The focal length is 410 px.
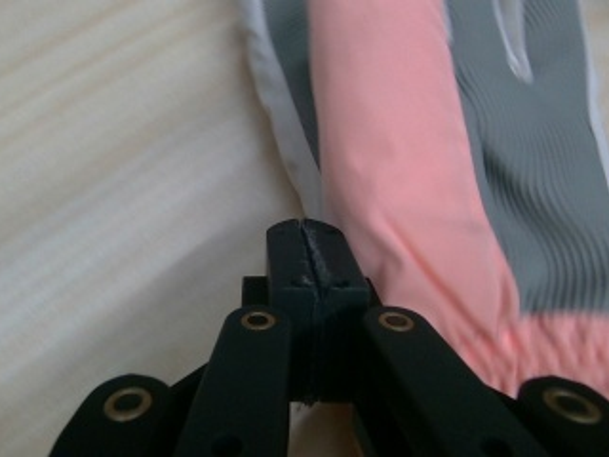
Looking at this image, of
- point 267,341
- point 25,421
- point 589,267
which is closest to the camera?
point 267,341

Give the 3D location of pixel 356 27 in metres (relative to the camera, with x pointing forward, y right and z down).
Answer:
(0.122, 0.015, -0.059)

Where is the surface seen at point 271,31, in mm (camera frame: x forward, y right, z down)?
(146, -12, -70)

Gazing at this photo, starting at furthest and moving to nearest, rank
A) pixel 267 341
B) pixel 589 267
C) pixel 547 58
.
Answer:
pixel 547 58
pixel 589 267
pixel 267 341

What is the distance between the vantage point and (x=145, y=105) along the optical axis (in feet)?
0.462

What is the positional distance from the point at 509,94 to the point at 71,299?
167 mm

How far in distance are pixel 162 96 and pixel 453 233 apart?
10.6 cm

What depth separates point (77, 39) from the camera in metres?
0.144

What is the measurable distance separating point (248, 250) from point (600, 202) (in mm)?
118

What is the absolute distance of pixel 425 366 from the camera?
6.3 centimetres

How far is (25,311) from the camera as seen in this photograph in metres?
0.117

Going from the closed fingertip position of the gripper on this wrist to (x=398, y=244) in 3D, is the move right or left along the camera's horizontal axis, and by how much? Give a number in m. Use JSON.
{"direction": "right", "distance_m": 0.026}

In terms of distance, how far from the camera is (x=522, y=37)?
172 millimetres

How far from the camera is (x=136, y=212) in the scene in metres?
0.130

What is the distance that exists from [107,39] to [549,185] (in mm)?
162

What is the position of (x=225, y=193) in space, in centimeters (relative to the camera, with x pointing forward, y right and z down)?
(13.6, -2.7, -1.2)

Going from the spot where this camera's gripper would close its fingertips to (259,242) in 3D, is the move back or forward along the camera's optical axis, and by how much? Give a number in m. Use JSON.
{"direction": "forward", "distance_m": 0.019}

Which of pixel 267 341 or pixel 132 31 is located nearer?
pixel 267 341

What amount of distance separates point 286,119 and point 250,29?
0.041 metres

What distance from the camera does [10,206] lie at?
12.5 cm

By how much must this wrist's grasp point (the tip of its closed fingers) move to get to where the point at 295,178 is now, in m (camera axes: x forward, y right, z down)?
(0.017, -0.001, -0.023)

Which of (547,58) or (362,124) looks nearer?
(362,124)

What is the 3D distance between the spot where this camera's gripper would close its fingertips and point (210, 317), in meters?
0.035

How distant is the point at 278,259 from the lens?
0.089 meters

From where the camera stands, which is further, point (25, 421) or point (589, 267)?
point (589, 267)

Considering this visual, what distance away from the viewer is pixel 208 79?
0.147 metres

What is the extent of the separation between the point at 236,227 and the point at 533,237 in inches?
3.71
